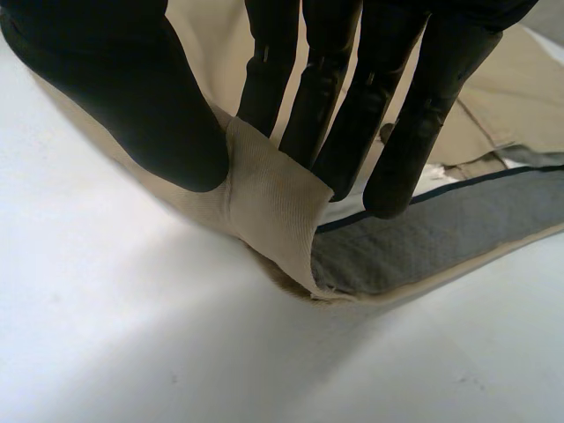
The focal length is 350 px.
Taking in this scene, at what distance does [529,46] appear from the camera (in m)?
0.478
